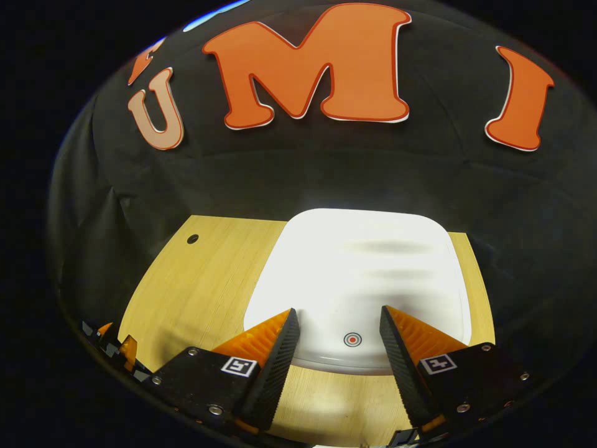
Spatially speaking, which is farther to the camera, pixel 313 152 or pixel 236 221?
pixel 236 221

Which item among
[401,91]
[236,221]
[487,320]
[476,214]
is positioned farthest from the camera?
[236,221]

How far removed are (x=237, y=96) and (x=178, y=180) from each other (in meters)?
0.41

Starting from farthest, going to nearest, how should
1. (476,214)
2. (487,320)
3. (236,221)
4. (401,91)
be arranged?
(236,221), (476,214), (487,320), (401,91)

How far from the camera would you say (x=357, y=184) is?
400mm

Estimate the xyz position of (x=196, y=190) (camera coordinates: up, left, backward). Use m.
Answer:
(0.123, 0.343, -0.589)

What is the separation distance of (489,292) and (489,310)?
246 millimetres

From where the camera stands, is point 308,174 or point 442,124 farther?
point 308,174

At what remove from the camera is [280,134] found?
1.113 ft

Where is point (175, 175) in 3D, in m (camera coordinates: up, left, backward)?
(0.176, 0.410, -0.544)

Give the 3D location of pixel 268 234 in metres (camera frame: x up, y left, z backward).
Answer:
(-0.035, 0.092, -0.601)

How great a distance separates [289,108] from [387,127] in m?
0.17

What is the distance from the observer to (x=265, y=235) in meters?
0.60

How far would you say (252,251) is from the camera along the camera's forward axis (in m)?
0.56

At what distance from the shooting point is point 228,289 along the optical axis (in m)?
0.48

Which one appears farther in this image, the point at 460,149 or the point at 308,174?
the point at 308,174

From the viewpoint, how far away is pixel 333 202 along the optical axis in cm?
47.2

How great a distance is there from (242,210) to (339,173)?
36.1 centimetres

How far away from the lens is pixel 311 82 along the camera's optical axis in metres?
0.23

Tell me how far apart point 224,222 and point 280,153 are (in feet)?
1.33

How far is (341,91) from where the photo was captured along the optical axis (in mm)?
231

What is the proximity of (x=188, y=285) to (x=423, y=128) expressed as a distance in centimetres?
69.3

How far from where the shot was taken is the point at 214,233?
654 mm
